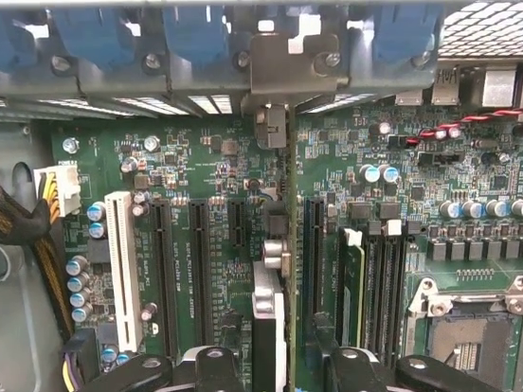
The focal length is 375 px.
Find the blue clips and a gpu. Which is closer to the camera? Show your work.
Blue clips: pixel (92, 33), depth ≈ 7.1 cm
Gpu: pixel (271, 340), depth ≈ 13.8 cm
Comparison: 7.1 < 13.8
Closer to the camera: blue clips
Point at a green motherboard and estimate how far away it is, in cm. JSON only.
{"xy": [215, 171], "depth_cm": 19.8}
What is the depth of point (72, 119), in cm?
19.0
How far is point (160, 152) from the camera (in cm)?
19.5
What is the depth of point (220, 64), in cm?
8.4
